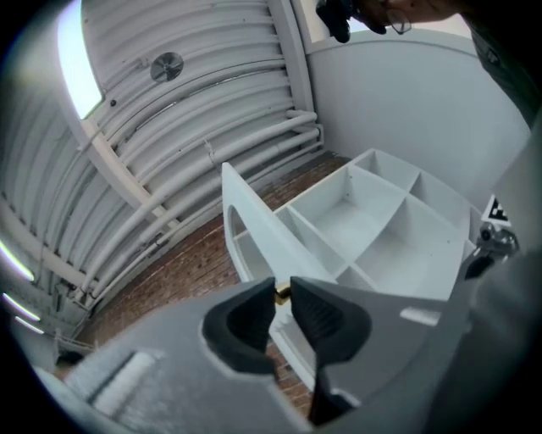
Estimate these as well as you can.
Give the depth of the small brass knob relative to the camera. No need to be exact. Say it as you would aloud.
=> eleven centimetres
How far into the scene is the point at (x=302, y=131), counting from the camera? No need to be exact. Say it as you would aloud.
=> one hundred twenty centimetres
